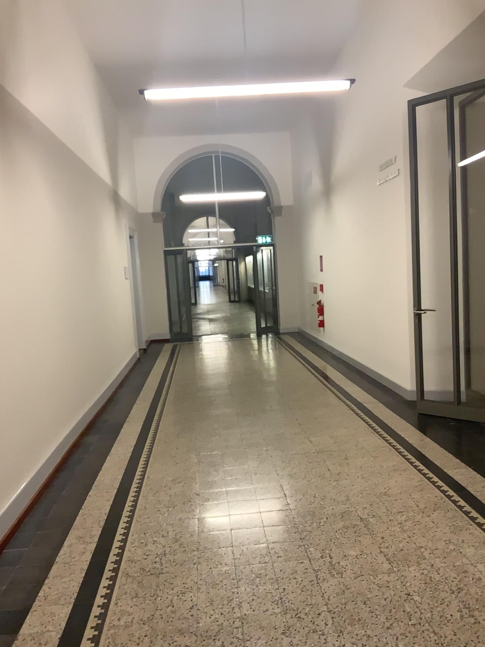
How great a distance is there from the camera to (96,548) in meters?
3.11

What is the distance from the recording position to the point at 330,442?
185 inches

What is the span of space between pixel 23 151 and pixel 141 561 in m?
3.03

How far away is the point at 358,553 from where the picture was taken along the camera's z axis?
289cm

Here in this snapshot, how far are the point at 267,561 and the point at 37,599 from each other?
3.82ft

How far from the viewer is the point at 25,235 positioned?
410 cm

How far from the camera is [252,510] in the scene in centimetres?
348

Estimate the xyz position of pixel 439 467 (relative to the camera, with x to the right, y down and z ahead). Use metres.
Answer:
(1.46, 1.12, 3.98)

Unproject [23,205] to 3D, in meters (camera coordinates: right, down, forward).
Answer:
(-1.65, -0.84, 4.07)

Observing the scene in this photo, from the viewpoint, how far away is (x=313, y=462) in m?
4.27

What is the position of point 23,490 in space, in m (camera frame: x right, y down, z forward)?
(-1.38, 1.10, 3.41)

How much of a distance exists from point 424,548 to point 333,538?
490mm

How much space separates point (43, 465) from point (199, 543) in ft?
5.13

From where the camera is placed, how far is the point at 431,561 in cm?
278

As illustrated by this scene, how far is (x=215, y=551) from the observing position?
9.88 ft

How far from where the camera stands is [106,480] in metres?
4.12
